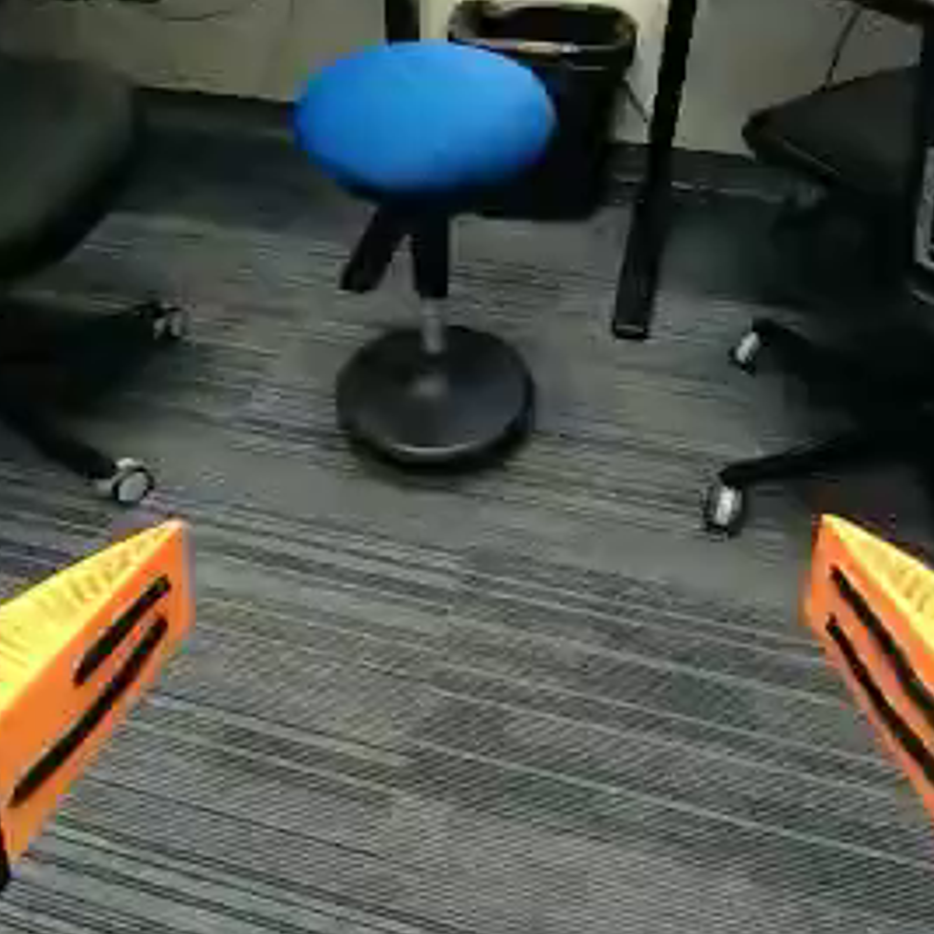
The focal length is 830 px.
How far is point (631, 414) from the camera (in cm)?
142.4
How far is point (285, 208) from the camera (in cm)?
192.9
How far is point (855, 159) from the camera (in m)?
0.986
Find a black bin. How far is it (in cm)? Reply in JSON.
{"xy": [575, 47], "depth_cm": 162.1}
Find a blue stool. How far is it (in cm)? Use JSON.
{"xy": [421, 127], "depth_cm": 96.0}
